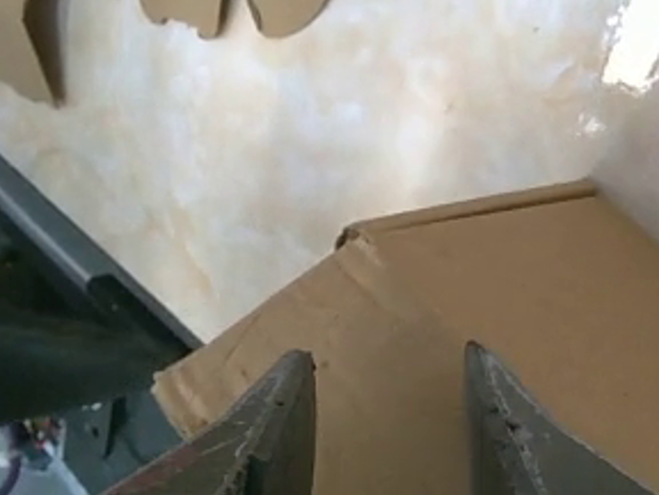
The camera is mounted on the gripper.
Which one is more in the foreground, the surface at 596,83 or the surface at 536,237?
the surface at 536,237
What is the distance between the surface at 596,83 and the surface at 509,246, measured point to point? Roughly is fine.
3 inches
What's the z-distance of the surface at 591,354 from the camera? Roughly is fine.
7 inches
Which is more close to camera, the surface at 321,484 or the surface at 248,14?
the surface at 321,484
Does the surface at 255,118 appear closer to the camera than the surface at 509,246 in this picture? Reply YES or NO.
NO
